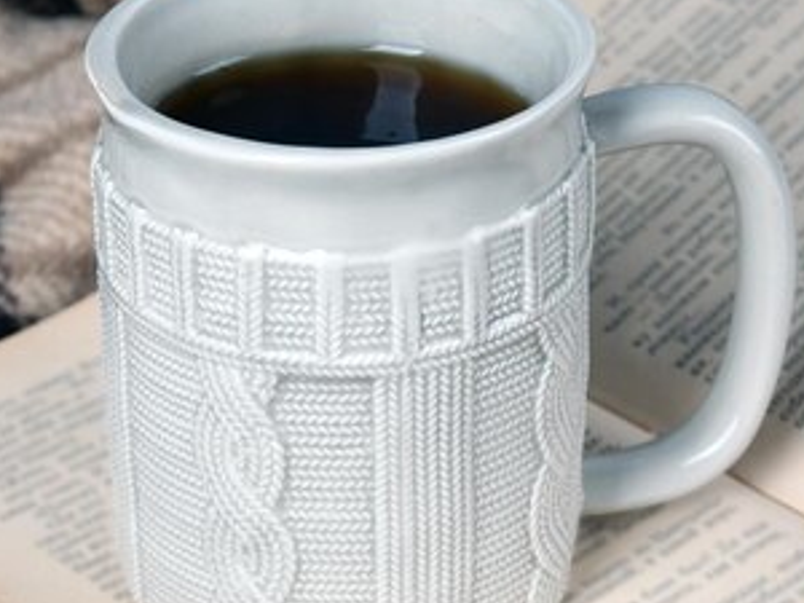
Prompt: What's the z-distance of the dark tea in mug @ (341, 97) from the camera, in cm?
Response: 71.0 cm

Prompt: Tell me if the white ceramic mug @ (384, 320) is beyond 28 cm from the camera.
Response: Yes

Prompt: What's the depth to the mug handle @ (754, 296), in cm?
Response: 73.1 cm

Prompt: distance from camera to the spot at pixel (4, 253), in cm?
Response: 85.1 cm

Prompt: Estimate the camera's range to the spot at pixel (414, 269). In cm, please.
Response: 66.4 cm

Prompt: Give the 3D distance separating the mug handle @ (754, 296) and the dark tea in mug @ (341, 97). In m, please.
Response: 0.086 m

